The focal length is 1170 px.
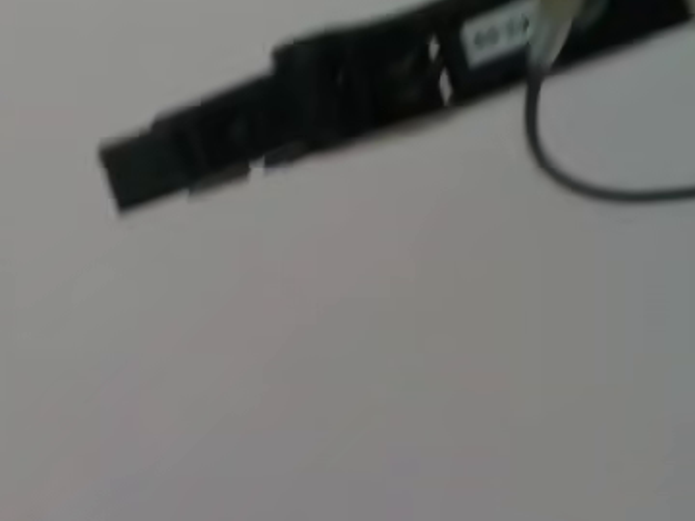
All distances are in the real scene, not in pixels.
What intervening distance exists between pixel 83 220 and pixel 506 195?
19.4cm

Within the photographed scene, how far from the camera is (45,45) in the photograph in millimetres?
562

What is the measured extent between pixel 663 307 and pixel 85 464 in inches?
10.41

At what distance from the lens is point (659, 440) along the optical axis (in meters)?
0.511

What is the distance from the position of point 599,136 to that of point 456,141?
0.083 m

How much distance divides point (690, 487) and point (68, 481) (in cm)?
26.5

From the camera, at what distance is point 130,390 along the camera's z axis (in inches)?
19.72

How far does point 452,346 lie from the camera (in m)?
0.519

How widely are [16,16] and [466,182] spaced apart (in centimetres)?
22.5

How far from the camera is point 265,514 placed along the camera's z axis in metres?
0.483

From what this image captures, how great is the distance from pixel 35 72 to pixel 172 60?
63 mm

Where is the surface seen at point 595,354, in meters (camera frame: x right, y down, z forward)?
(0.111, 0.042, 0.523)

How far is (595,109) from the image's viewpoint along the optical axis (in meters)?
0.595

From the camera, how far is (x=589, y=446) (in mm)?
506

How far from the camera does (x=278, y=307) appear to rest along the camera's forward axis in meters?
0.523

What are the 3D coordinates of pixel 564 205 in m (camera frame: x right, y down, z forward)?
(0.102, -0.026, 0.552)

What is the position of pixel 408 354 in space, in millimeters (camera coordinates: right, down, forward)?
(27, 41, 516)

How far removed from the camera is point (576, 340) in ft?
1.725
